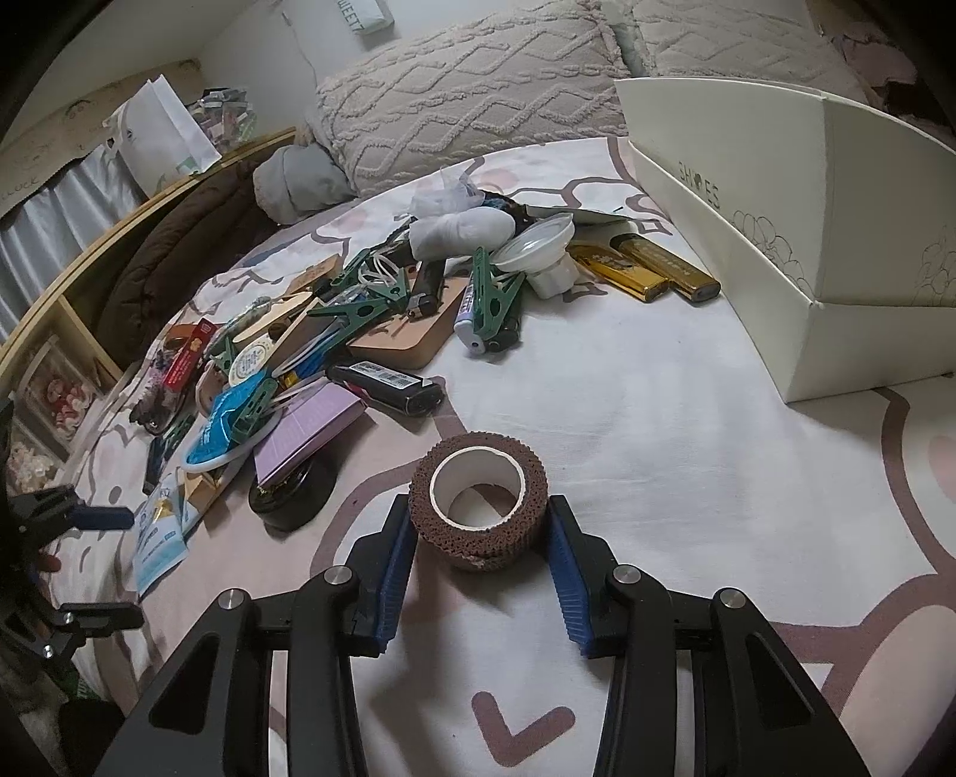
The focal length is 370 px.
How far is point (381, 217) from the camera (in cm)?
41.9
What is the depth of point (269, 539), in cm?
14.9
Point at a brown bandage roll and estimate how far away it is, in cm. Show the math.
Position in the image: (469, 459)
Edge pixels: (410, 485), (544, 515)
Span in pixels = sqrt((544 - 410)**2 + (515 - 485)**2) = 137 px
Actual span ~ 4.2 cm
Depth = focal length * actual span / span in pixels = 370 * 4.2 / 137 = 11.3 cm
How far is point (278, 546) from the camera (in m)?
0.14
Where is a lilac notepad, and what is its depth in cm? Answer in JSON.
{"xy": [310, 424], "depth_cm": 16.9}
